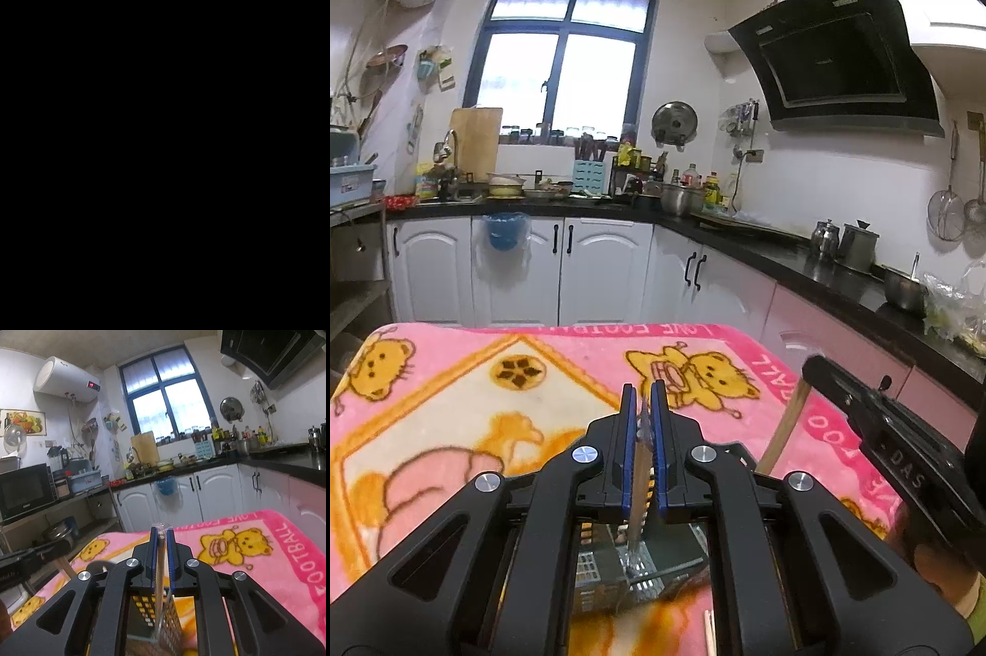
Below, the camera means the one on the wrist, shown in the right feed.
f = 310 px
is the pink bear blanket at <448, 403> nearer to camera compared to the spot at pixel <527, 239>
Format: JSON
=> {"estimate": true}
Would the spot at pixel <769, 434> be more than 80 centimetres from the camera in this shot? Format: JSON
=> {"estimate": false}
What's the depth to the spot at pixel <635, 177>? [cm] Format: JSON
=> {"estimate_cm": 164.5}
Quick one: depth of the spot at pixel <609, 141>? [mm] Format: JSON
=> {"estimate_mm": 1623}
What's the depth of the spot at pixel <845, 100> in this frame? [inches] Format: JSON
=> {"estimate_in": 30.2}
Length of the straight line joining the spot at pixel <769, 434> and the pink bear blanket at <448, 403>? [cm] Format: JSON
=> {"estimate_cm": 44.2}
